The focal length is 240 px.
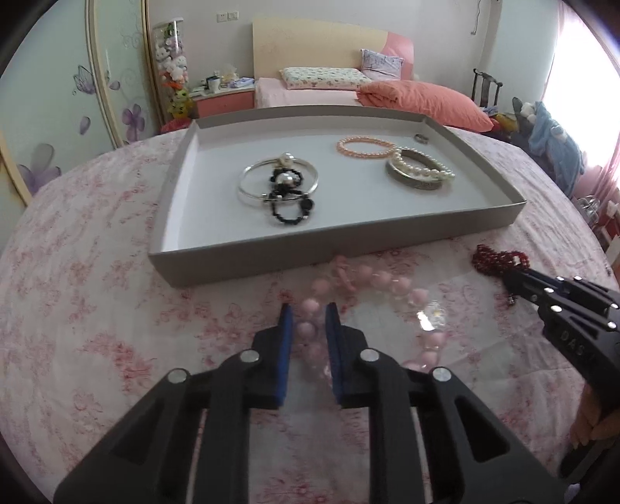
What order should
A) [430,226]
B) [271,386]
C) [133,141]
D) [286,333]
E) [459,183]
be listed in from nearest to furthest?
1. [271,386]
2. [286,333]
3. [430,226]
4. [459,183]
5. [133,141]

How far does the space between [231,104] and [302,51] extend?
758mm

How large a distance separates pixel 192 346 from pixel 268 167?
17.0cm

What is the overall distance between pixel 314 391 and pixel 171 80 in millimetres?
2125

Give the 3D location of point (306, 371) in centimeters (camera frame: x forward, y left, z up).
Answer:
(11.1, 0.1, -6.0)

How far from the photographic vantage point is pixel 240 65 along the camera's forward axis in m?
1.472

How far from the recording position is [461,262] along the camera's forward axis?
158 mm

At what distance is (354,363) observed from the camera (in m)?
0.077

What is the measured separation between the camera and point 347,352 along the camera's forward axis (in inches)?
3.25

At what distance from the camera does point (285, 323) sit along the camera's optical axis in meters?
0.100

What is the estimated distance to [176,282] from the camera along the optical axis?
0.129m

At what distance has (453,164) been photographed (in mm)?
254

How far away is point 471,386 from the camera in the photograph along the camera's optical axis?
10.1 centimetres

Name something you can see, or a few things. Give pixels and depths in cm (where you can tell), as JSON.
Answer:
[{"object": "grey tray", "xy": [348, 244], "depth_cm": 13.8}, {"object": "dark red bead necklace", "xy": [497, 259]}, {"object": "pink bead bracelet", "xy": [372, 283]}, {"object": "ring", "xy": [422, 138]}, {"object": "pink pearl bracelet", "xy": [366, 146]}]

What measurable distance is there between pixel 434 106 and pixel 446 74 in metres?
1.816

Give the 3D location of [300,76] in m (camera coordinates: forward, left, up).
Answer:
(1.359, 0.058, 1.261)

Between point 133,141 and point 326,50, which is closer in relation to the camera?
point 133,141

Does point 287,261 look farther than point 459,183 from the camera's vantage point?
No
